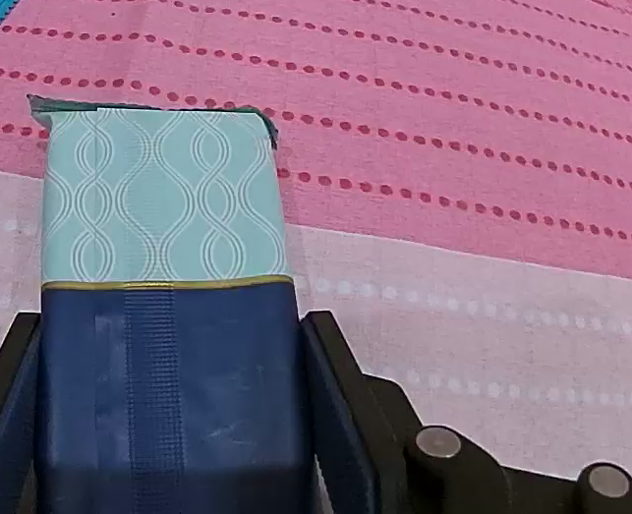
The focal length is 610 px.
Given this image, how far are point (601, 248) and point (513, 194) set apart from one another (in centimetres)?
3.1

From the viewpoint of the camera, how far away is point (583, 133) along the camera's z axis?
0.181 meters

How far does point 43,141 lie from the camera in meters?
0.143

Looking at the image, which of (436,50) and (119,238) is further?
(436,50)

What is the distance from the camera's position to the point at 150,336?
0.107 m

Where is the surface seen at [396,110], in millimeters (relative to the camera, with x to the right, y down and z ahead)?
(24, -41, 169)

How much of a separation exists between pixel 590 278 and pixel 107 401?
124mm

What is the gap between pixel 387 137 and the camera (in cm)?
16.4

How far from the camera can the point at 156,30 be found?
0.549 feet

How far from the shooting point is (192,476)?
9.7 cm

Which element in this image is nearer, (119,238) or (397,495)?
(397,495)

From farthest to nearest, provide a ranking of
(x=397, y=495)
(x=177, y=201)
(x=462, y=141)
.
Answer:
1. (x=462, y=141)
2. (x=177, y=201)
3. (x=397, y=495)

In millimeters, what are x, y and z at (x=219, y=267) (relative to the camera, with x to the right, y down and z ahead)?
(-18, 2, 116)

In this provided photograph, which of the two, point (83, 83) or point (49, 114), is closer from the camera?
point (49, 114)

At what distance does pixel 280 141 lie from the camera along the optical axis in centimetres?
15.6

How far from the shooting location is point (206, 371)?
0.106 metres

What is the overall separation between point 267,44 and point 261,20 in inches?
0.46

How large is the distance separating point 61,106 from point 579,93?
16.5 centimetres

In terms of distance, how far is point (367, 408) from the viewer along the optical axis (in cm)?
9.1

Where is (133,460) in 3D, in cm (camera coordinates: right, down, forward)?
(-2.9, 3.6, 9.6)

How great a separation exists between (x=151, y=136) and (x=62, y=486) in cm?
7.4

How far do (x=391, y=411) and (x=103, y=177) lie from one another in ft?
0.239

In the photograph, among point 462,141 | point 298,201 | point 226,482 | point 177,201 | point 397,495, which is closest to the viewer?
point 397,495
